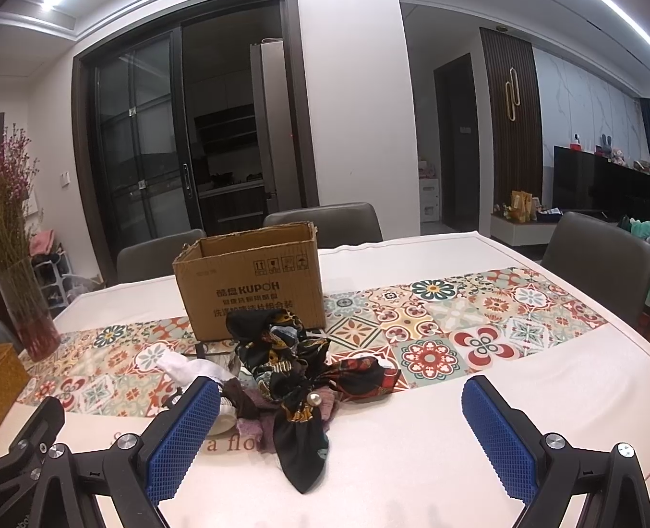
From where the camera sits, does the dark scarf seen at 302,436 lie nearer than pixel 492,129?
yes

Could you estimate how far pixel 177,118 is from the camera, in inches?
58.2 inches

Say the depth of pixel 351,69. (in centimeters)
139.4 centimeters

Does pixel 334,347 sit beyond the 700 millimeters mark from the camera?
no

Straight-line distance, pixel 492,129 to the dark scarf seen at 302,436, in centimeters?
293.3 centimeters

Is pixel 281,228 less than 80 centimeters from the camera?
yes

